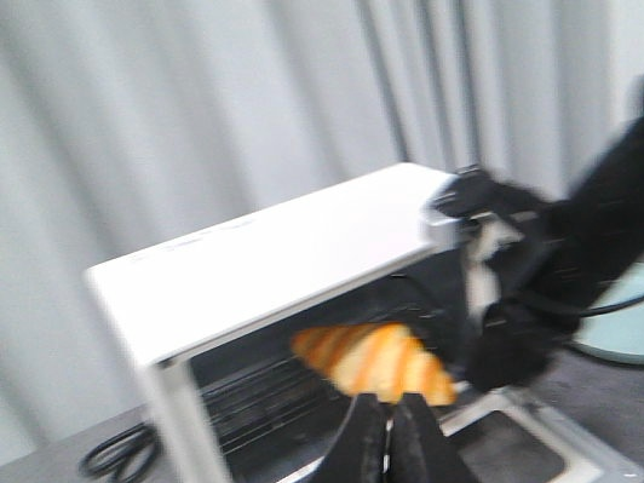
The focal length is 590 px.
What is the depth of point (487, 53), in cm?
80.4
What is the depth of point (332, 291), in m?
0.436
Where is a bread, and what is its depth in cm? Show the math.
Pixel: (378, 357)
Opposite edges: (299, 357), (441, 365)
Apparent size = √((441 − 299)² + (365 − 357)²) = 142 px
Actual size ≈ 12.7 cm
Depth = focal length × actual size / apparent size = 590 × 12.7 / 142 = 52.8 cm
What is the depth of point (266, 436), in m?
0.547
